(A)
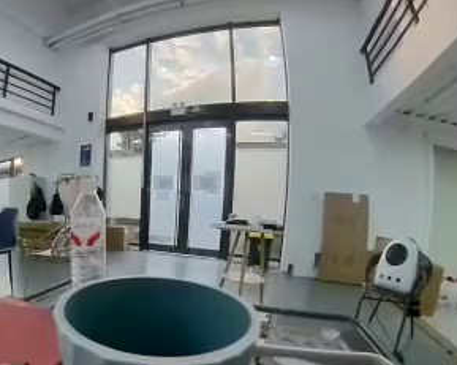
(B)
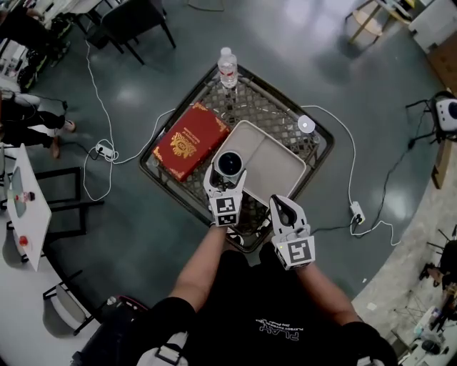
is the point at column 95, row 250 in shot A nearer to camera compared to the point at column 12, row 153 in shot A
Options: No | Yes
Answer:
Yes
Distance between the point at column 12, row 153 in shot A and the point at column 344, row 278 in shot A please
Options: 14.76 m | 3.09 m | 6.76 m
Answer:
6.76 m
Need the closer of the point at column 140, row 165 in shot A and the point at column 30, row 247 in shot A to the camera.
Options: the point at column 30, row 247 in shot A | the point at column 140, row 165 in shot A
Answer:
the point at column 30, row 247 in shot A
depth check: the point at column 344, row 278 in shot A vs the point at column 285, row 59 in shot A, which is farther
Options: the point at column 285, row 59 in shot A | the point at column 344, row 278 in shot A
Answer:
the point at column 285, row 59 in shot A
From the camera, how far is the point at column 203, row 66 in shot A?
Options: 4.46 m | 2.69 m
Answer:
4.46 m
